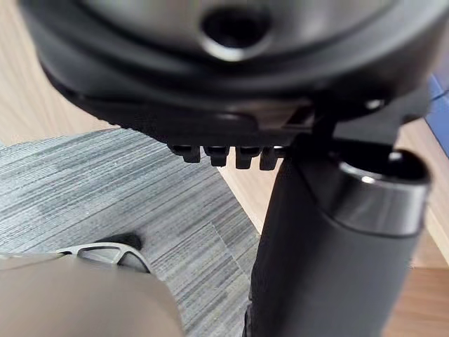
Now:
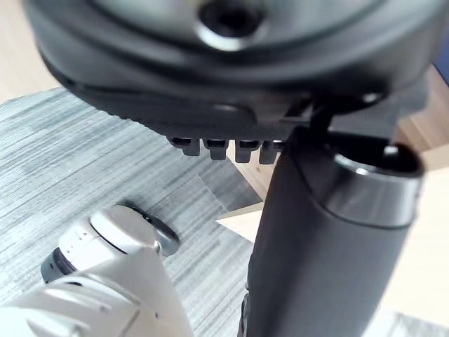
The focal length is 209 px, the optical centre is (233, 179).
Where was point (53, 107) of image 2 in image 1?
[80, 146]
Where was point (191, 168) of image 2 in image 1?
[206, 215]
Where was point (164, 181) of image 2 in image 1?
[179, 228]
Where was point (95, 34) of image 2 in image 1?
moved
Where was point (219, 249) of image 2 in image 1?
[226, 303]
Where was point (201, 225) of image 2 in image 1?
[210, 276]
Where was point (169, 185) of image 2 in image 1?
[183, 232]
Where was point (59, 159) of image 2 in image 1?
[79, 200]
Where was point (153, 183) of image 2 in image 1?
[168, 230]
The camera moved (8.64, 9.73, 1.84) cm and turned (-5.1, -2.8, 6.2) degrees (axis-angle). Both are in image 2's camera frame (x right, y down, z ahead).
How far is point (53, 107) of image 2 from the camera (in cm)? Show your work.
Match in image 1: (80, 146)
Lens distortion: small
Corrected for the turn = (80, 146) rotated by (5.1, 2.8, -6.2) degrees = (90, 144)
Shift in x = 90 − 53 = 37 px
Pixels from centre = 90 − 233 = -143 px
Depth = (focal length × move right − pixels from centre × move ahead) / shift = (209 × 8.64 − (-143) × 1.84) / 37 = (1805.76 − (-263.12)) / 37 = 2068.88 / 37 = 55.9 cm
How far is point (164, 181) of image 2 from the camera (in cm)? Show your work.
Match in image 1: (179, 228)
Lens distortion: small
Corrected for the turn = (179, 228) rotated by (5.1, 2.8, -6.2) degrees = (195, 213)
Shift in y = 213 − 181 = 32 px
Pixels from centre = 213 − 179 = 34 px
Depth = (focal length × move down − pixels from centre × move ahead) / shift = (209 × 9.73 − 34 × 1.84) / 32 = (2033.57 − 62.56) / 32 = 1971.01 / 32 = 61.6 cm
